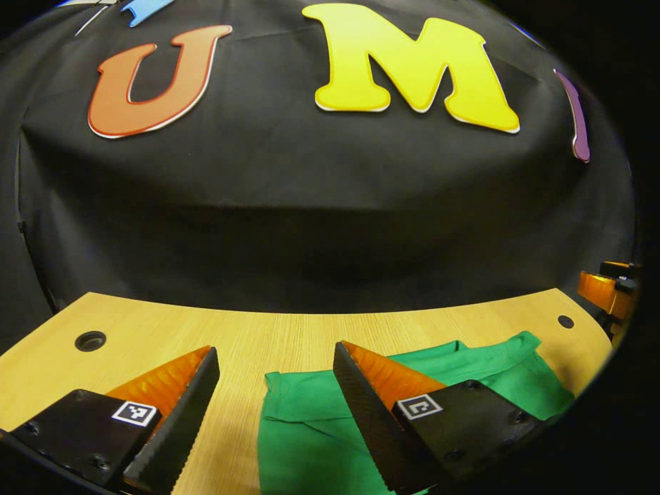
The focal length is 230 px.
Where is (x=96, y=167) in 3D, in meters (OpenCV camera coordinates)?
(-0.363, -0.160, 0.200)

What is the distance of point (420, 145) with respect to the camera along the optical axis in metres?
0.27

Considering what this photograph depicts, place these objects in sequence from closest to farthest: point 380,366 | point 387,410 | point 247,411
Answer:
point 387,410 < point 380,366 < point 247,411

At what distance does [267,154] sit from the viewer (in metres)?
0.25

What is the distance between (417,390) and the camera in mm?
79

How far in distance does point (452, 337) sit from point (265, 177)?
1.234ft

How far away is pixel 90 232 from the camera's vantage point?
240 millimetres

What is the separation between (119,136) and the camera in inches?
7.78

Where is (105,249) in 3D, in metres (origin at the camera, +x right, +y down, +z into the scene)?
(-0.390, 0.000, 0.259)

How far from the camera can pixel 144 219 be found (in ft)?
0.85

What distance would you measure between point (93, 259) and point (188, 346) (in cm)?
29.0

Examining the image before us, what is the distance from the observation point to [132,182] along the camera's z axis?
0.23 metres

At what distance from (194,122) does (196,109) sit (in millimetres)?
24

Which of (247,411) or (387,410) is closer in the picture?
(387,410)

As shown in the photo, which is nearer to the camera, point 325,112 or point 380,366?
point 380,366

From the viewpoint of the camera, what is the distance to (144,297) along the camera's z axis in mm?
311

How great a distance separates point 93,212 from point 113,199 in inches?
2.57

